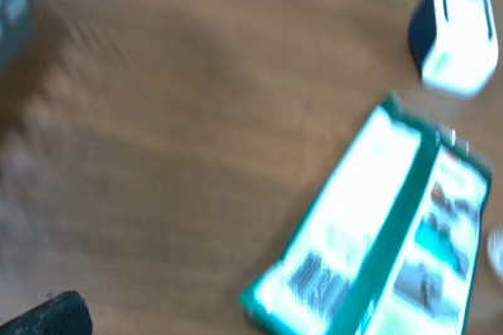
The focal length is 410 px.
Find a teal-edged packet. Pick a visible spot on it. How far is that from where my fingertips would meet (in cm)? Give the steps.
Where the fingertips would meet: pixel (299, 313), depth ≈ 9.5 cm
Teal-edged packet: pixel (360, 300), depth ≈ 26.2 cm
Forward = object depth − fingertip depth = 26.2 − 9.5 = 16.7 cm
Right of the fingertips ≈ 3.7 cm
Down from the fingertips ≈ 5.1 cm
Straight-line distance = √(forward² + right² + down²) = √(16.7² + 3.7² + 5.1²) = 17.8 cm
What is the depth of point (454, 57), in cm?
47.8
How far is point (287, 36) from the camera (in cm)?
46.2
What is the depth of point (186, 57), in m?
0.375
